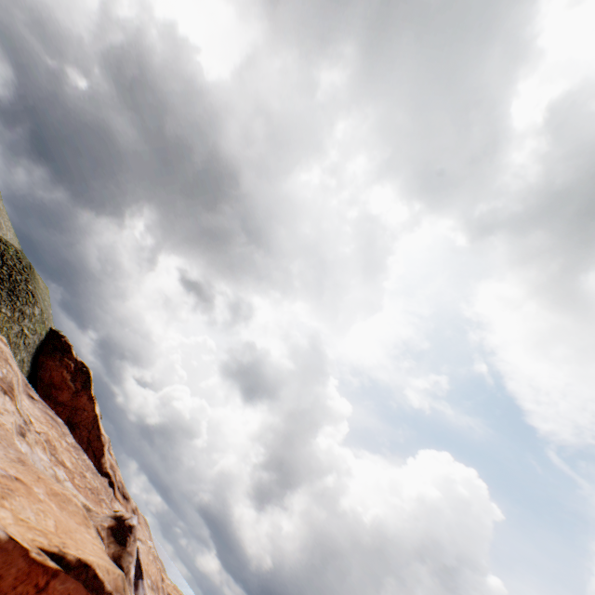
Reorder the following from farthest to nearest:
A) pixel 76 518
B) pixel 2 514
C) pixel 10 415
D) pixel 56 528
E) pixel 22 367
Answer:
pixel 22 367, pixel 10 415, pixel 76 518, pixel 56 528, pixel 2 514

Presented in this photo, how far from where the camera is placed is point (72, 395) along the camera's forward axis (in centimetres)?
4666

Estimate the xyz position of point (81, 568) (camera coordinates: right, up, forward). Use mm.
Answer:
(-6794, -8519, 9352)

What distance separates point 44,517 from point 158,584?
101 feet

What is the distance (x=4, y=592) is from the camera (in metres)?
7.84

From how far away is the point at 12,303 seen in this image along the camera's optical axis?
1604 inches

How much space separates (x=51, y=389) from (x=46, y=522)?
150ft

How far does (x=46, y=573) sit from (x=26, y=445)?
10976mm

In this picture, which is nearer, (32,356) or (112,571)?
(112,571)

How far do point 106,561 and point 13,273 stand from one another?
162ft

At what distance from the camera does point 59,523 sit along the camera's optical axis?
1112 centimetres

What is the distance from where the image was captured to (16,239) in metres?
75.5

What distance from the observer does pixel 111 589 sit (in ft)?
33.3

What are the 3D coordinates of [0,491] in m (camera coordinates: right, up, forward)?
(-9.80, -6.40, 9.82)

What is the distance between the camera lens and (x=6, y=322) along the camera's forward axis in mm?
38750

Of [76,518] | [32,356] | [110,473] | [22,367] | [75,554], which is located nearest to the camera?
[75,554]

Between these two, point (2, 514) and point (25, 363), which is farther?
point (25, 363)

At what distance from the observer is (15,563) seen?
8023 millimetres

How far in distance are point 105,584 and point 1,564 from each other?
144 inches

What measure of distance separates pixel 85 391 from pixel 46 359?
25.4ft

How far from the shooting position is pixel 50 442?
2869cm

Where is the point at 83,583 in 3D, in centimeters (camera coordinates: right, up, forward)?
(-665, -887, 923)

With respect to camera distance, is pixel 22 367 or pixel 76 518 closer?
pixel 76 518
